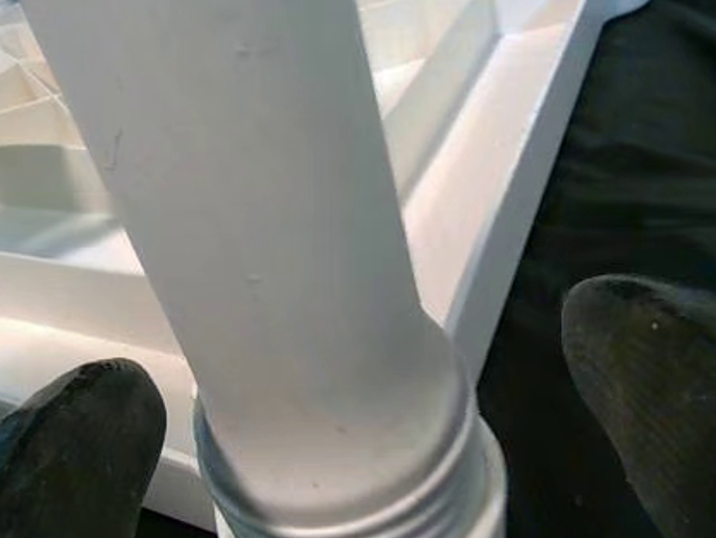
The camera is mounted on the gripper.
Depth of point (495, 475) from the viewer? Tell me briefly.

The depth is 111mm.

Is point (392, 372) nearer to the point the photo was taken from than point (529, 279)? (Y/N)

Y.

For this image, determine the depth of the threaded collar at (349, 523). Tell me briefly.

Roughly 94mm.

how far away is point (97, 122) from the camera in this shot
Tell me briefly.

About 70mm.

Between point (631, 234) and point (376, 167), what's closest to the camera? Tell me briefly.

Point (376, 167), it seems.

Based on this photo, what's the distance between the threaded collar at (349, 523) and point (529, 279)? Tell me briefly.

The distance is about 129mm.

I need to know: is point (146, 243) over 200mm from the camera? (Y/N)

N.

